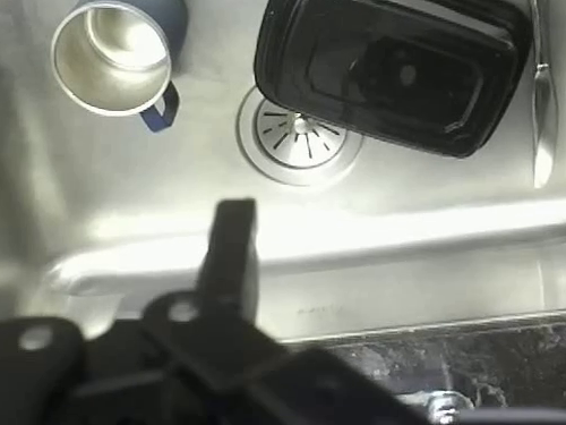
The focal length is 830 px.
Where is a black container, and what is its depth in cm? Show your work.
Location: (392, 48)
Edges: (265, 10), (513, 91)
Size in pixels = sqrt((513 - 265)^2 + (91 - 10)^2) = 261 px
Real size ≈ 21.9 cm
Distance = focal length * real size / size in pixels = 830 * 21.9 / 261 = 69.6 cm
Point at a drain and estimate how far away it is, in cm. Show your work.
Location: (301, 150)
Edges: (238, 122), (345, 169)
Size in pixels = sqrt((345 - 238)^2 + (169 - 122)^2) = 117 px
Real size ≈ 10.9 cm
Distance = focal length * real size / size in pixels = 830 * 10.9 / 117 = 77.3 cm
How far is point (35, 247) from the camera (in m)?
0.806
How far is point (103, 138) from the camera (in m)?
0.771
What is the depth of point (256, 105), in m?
0.757
